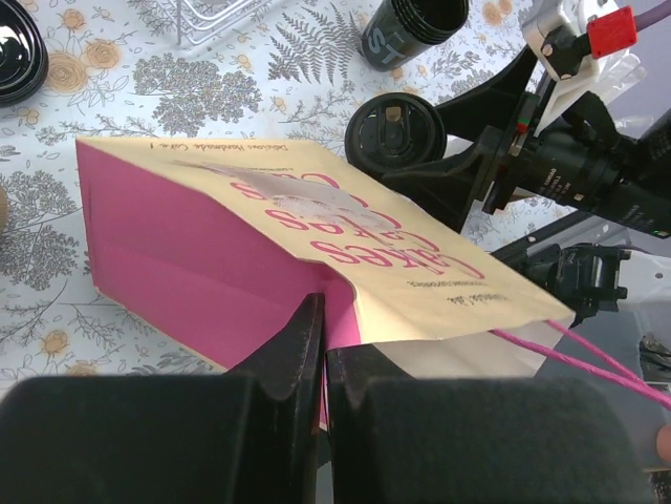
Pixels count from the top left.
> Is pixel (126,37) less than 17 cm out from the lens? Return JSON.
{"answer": false}
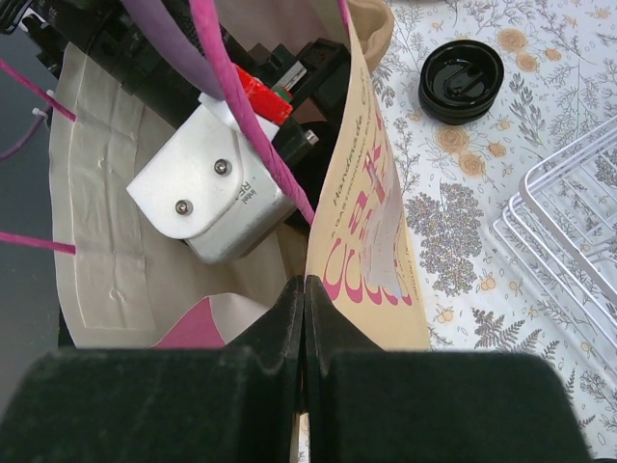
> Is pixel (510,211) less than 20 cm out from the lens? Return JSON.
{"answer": false}
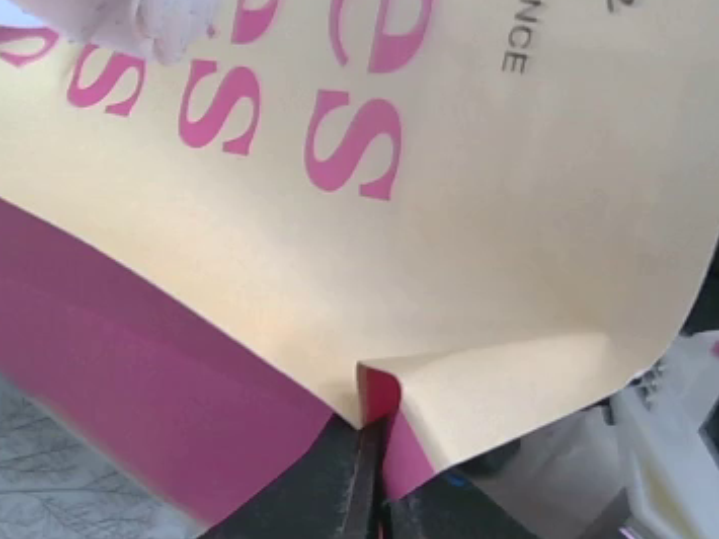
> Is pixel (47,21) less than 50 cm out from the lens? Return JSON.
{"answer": true}
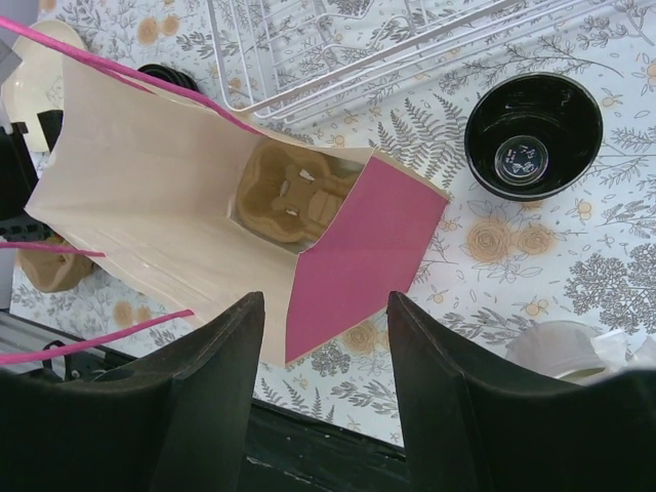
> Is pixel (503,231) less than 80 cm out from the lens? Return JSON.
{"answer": true}
